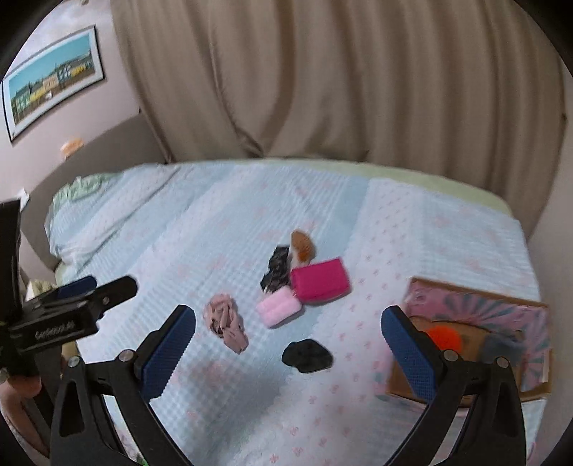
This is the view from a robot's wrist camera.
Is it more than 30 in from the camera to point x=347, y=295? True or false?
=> False
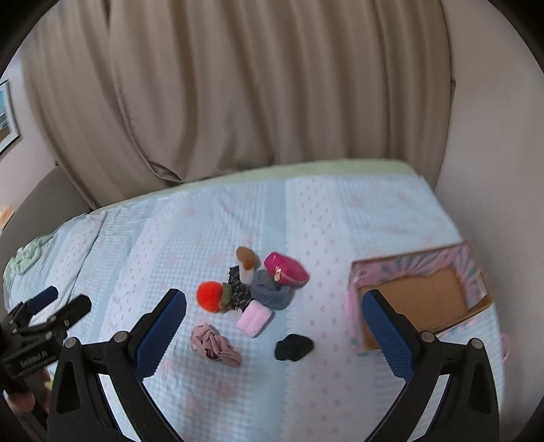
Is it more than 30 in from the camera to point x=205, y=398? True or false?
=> False
